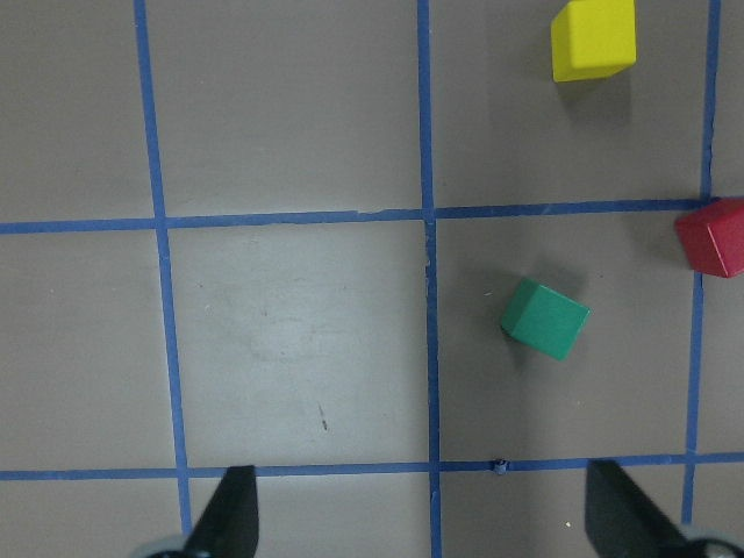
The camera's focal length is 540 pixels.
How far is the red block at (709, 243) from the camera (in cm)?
45.9
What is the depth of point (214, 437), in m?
0.507
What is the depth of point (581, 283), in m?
0.482
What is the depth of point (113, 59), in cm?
45.8
